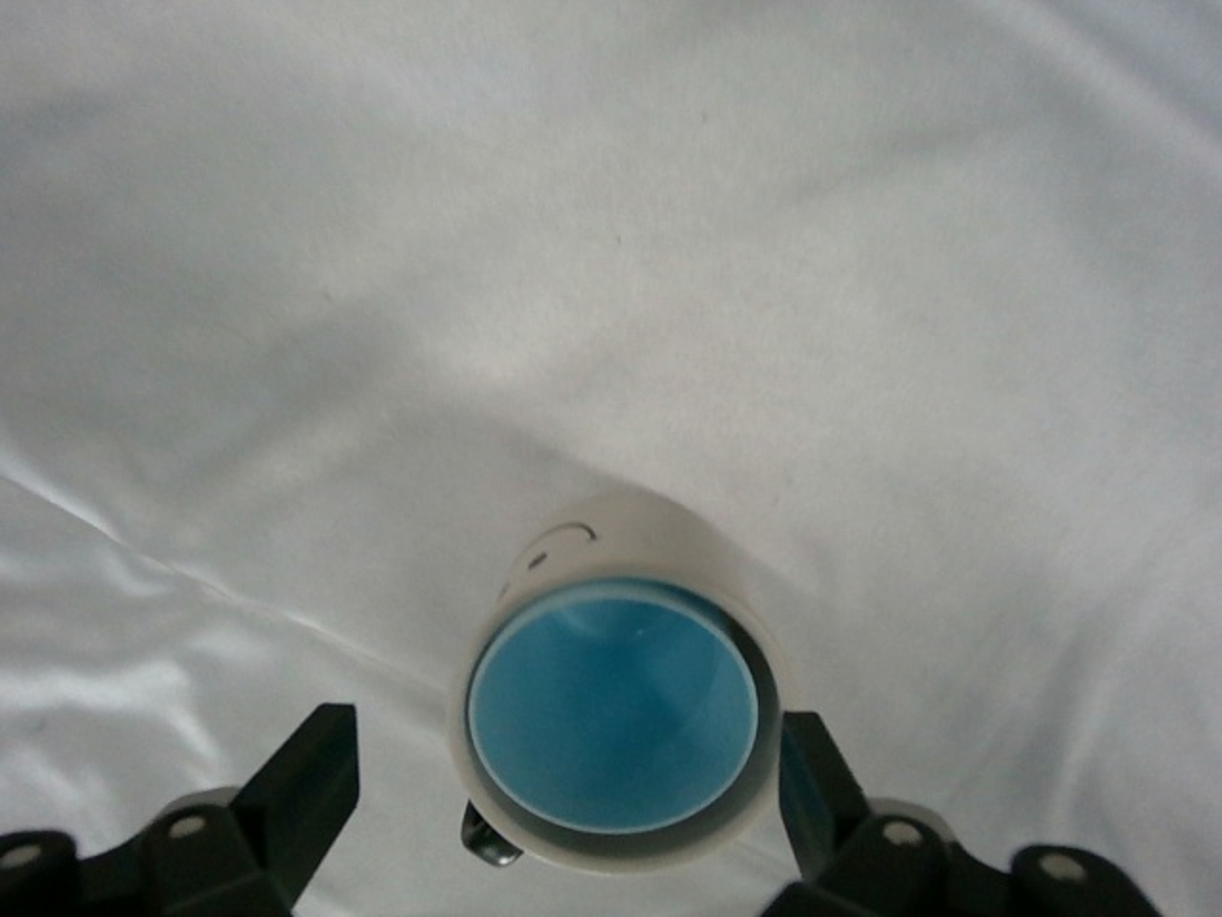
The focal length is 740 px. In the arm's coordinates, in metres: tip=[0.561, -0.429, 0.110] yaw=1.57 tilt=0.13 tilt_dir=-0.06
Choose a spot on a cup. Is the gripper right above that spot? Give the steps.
Cup: at (604, 677)
Spot straight below the gripper: (591, 567)
Error right in the image ≈ 0.005 m
Error up in the image ≈ -0.032 m
Image right, in the arm's axes = (cos(yaw), sin(yaw)) = (cos(1.57), sin(1.57)) = (0.001, 1.000)
Image up, in the arm's axes = (-sin(yaw), cos(yaw)) = (-1.000, 0.001)
Move = error right × image right + error up × image up = 0.005 × (0.001, 1.000) + (-0.032) × (-1.000, 0.001) = (0.032, 0.005) m
Goal = tip + move = (0.561, -0.429) + (0.032, 0.005) = (0.593, -0.424) m
Distance to move = √(0.032² + 0.005²) = 0.032 m
Lined up (within 0.02 m)? 0.032 ≥ 0.02, so no
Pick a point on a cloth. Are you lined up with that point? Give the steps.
Cloth: at (375, 281)
Spot straight below the gripper: (591, 567)
Error right in the image ≈ -0.071 m
Error up in the image ≈ 0.104 m
Image right, in the arm's axes = (cos(yaw), sin(yaw)) = (cos(1.57), sin(1.57)) = (0.001, 1.000)
Image up, in the arm's axes = (-sin(yaw), cos(yaw)) = (-1.000, 0.001)
Move = error right × image right + error up × image up = -0.071 × (0.001, 1.000) + 0.104 × (-1.000, 0.001) = (-0.104, -0.071) m
Goal = tip + move = (0.561, -0.429) + (-0.104, -0.071) = (0.457, -0.500) m
Distance to move = √((-0.104)² + (-0.071)²) = 0.126 m
Lined up (within 0.02 m)? 0.126 ≥ 0.02, so no
